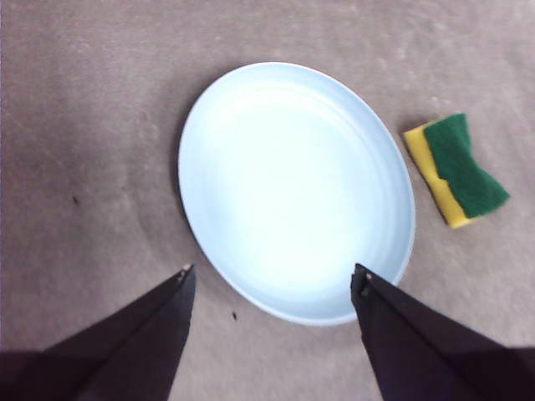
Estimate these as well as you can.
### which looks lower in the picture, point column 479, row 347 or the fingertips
Point column 479, row 347.

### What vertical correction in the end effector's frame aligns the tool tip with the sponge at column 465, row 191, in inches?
1.9 in down.

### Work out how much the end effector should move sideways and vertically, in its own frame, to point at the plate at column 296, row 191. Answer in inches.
0.7 in right and 1.1 in down.

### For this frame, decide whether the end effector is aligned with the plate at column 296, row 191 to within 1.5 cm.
No.

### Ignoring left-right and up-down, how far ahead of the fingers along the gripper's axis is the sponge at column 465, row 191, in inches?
9.2 in.

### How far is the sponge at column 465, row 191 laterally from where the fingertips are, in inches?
7.3 in right.

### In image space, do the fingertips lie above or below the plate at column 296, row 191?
Below.

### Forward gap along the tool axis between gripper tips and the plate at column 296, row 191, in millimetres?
175 mm.

